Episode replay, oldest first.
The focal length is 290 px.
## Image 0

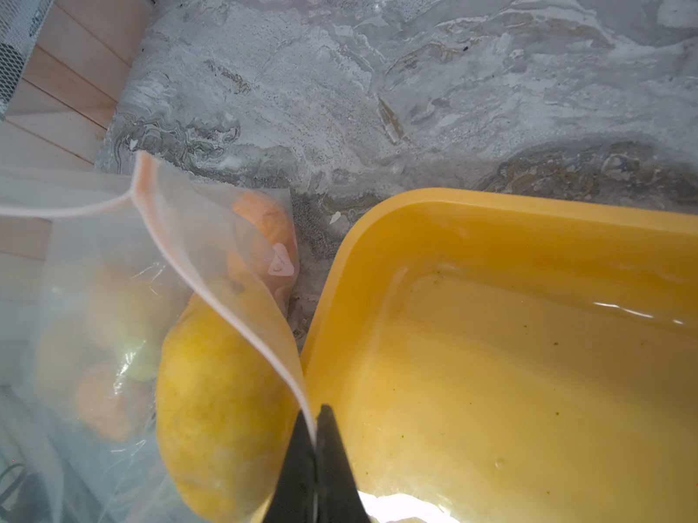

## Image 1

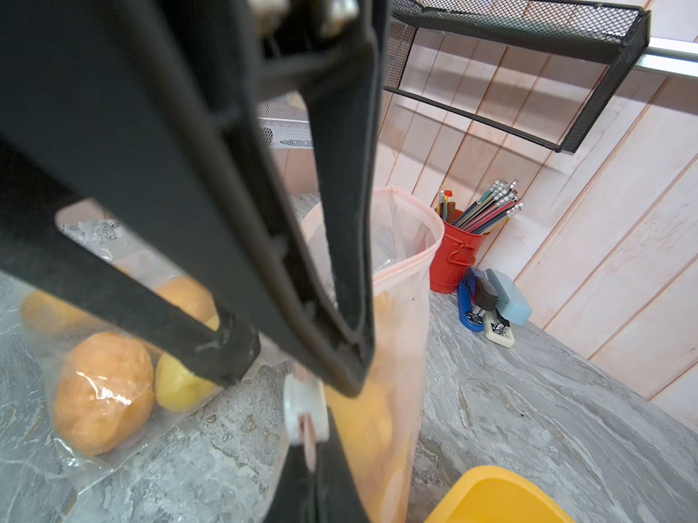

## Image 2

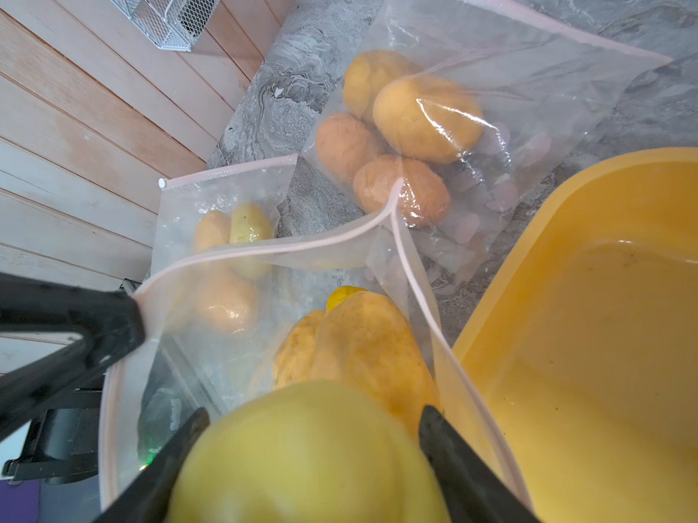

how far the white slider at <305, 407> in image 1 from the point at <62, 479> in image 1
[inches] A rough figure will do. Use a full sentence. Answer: As the crow flies, the white slider at <305, 407> in image 1 to the point at <62, 479> in image 1 is 10 inches.
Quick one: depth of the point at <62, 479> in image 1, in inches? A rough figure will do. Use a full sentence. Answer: The point at <62, 479> in image 1 is at a depth of 8 inches.
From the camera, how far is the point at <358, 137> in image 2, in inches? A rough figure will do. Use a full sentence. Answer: The camera sees the point at <358, 137> in image 2 at a depth of 12 inches.
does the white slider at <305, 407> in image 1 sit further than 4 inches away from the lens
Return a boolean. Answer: False
